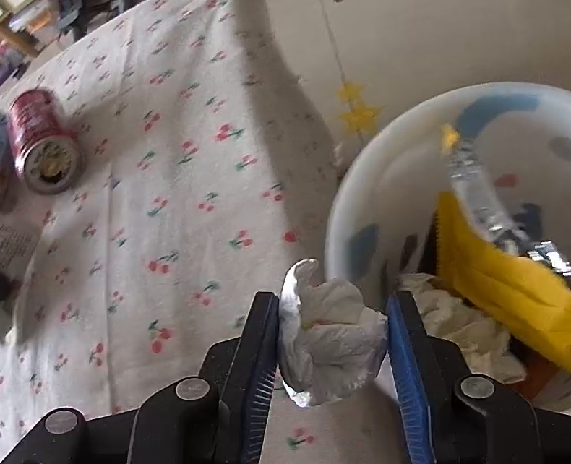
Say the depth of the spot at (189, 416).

Approx. 74 millimeters.

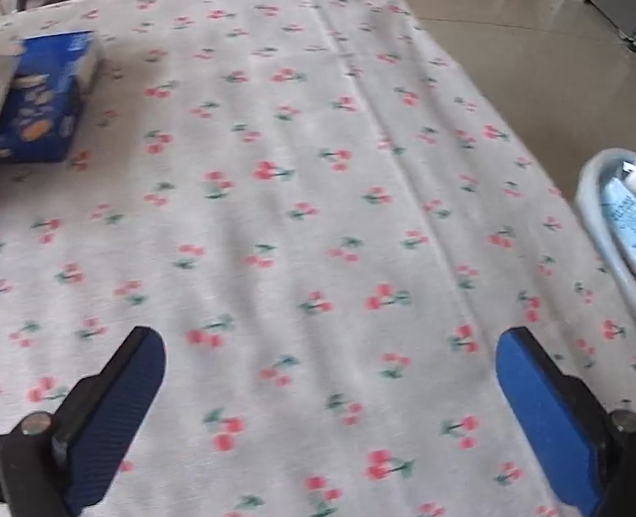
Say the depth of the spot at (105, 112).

Approx. 220 millimeters.

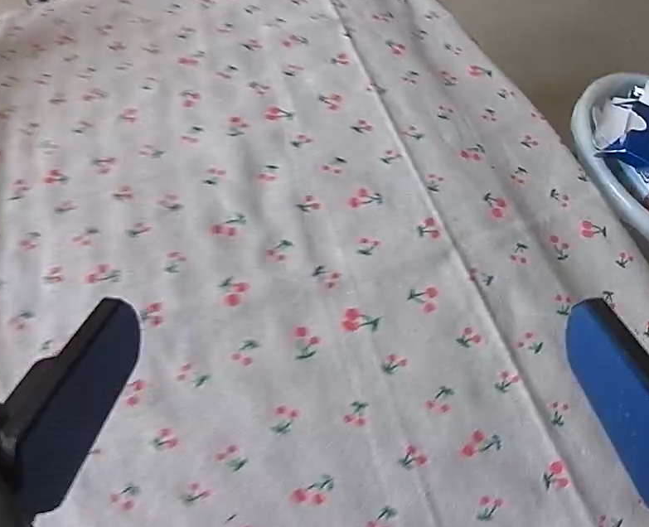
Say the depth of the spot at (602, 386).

Approx. 94 millimeters.

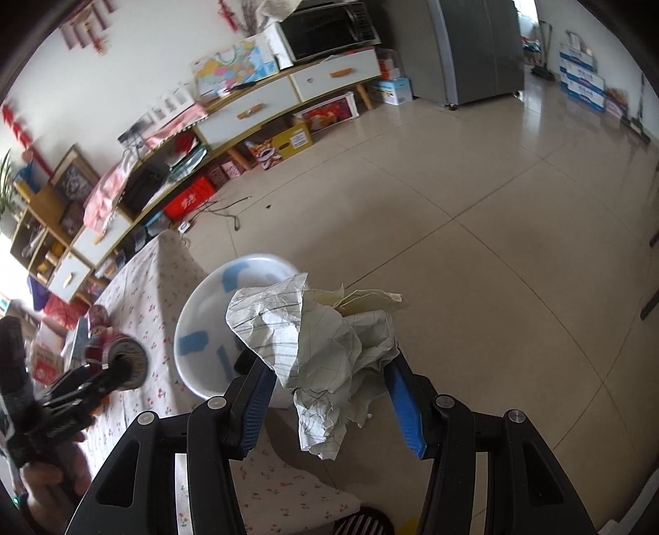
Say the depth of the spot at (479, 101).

Approx. 970 millimeters.

